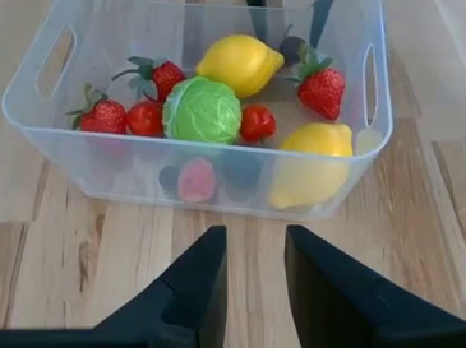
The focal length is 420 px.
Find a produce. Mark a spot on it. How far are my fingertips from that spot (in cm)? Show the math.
Where the fingertips would meet: at (261, 243), depth ≈ 10.9 cm
Produce: at (241, 63), depth ≈ 28.3 cm
Ahead = object depth − fingertip depth = 28.3 − 10.9 = 17.4 cm
Right of the fingertips ≈ 0.4 cm
Down from the fingertips ≈ -9.3 cm
Straight-line distance = √(ahead² + right² + down²) = √(17.4² + 0.4² + (-9.3)²) = 19.7 cm
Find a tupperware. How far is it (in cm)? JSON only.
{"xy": [119, 24], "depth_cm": 32.3}
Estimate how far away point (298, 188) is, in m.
0.223
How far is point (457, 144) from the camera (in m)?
0.286
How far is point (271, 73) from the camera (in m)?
0.293
